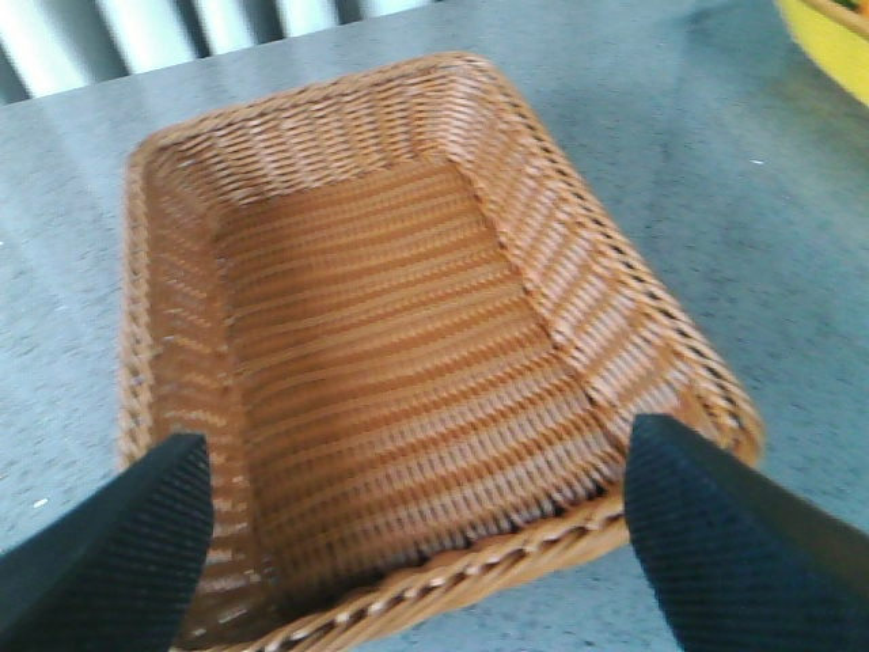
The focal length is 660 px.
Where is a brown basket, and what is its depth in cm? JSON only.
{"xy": [412, 333], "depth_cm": 36.6}
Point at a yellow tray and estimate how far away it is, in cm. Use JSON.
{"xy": [828, 30], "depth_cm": 44.9}
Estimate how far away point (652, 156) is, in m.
0.464
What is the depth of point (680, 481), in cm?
8.9
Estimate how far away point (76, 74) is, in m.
0.608
